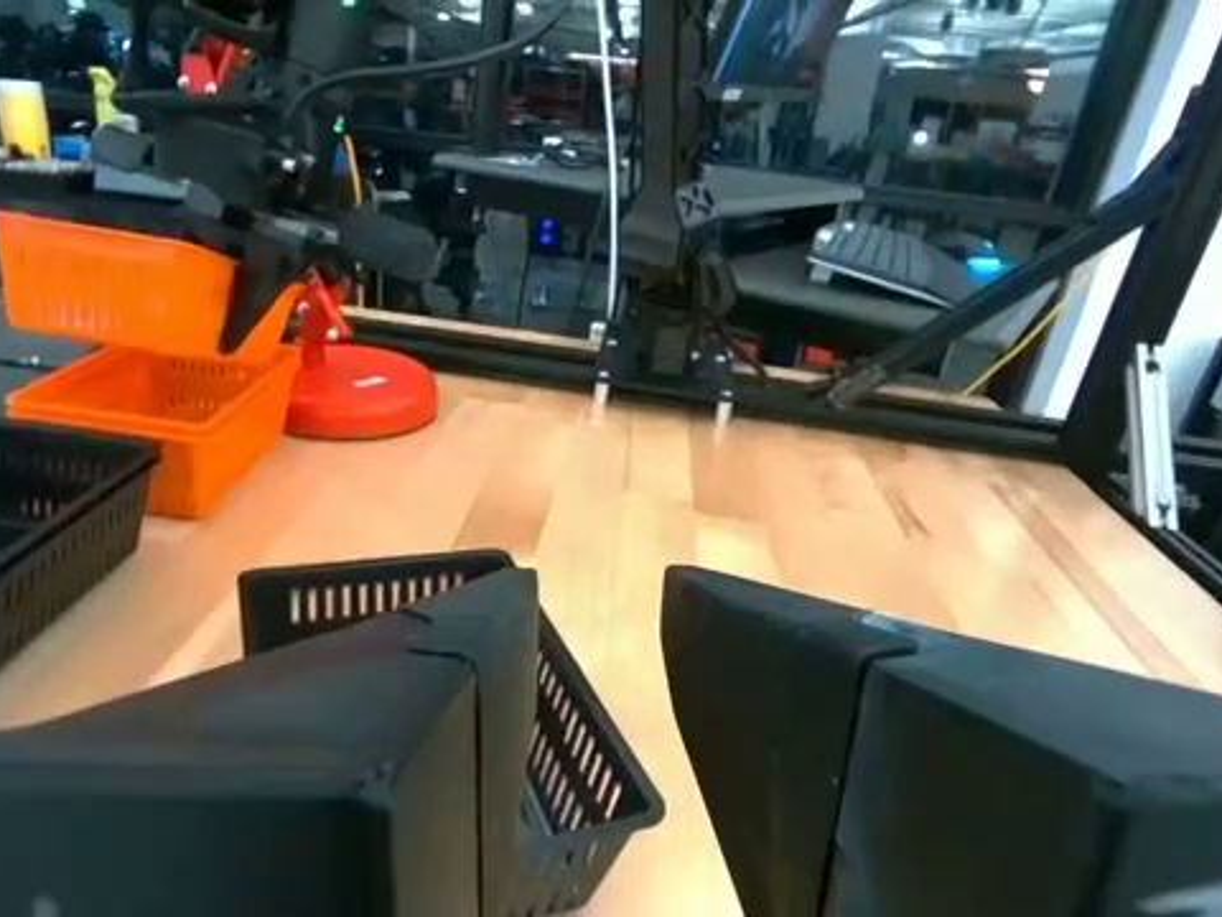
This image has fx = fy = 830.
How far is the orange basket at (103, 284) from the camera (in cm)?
44.5
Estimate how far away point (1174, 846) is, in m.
0.04
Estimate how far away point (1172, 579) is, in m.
0.54
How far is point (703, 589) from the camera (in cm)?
9.4
